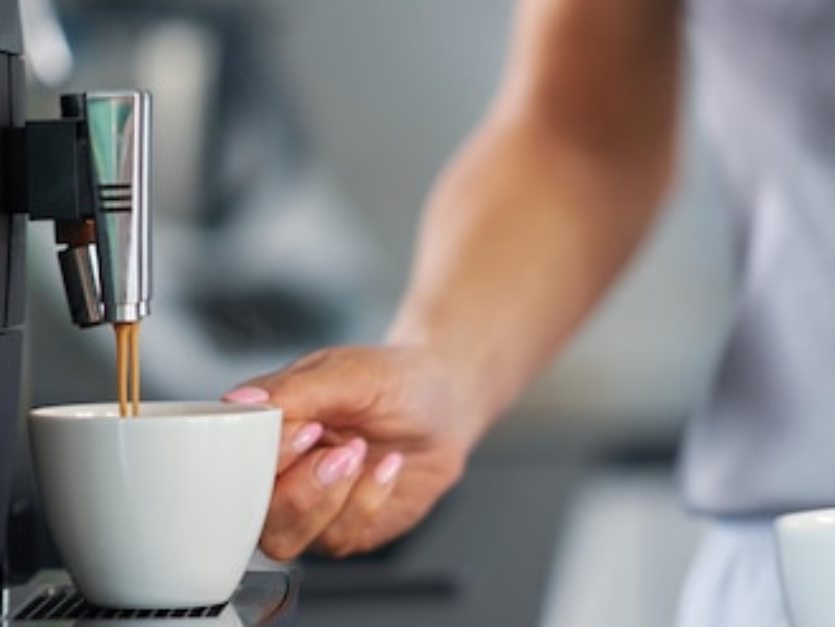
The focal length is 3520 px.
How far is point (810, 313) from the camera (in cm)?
198.4
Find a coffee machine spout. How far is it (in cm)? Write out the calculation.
Pixel: (95, 201)
Endpoints: (82, 92), (110, 321)
Size in the image = sqrt((110 - 82)**2 + (321 - 92)**2) = 231 px
True size ~ 9.0 cm
Depth = focal length * true size / size in the image = 3520 * 9.0 / 231 = 137.1 cm
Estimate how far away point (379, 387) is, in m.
1.645
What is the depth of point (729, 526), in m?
2.010
